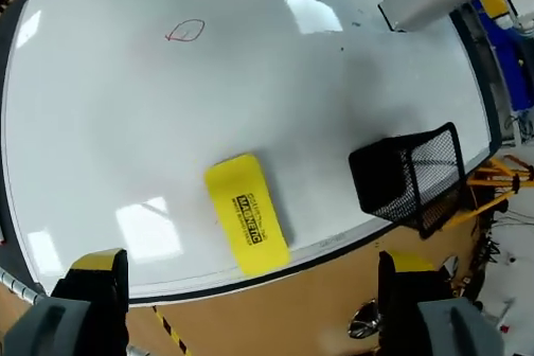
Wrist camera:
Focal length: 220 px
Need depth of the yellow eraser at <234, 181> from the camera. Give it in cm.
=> 18.8 cm.
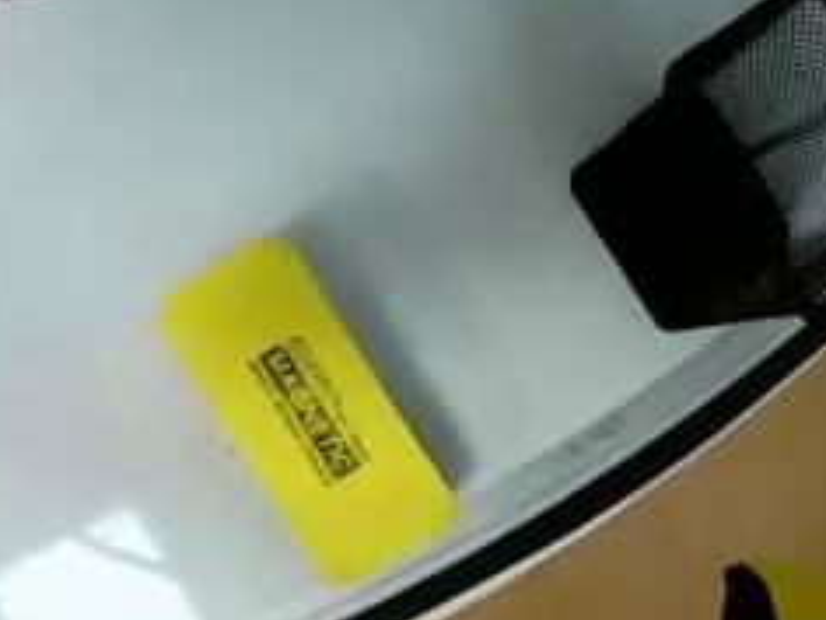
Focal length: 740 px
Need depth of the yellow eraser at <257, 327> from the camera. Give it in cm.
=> 22.7 cm.
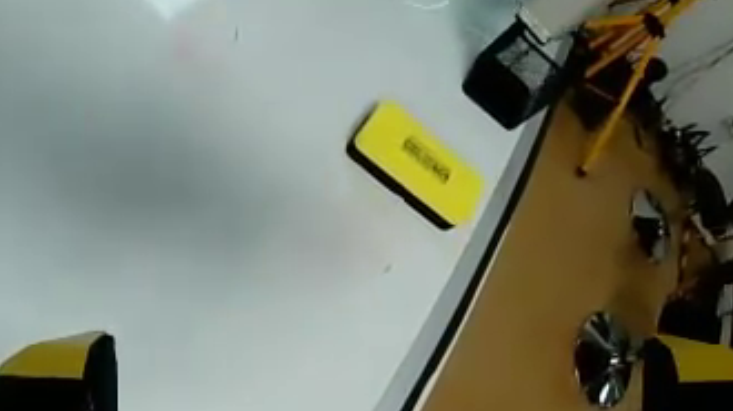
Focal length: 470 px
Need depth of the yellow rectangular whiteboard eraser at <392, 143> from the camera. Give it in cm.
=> 35.7 cm.
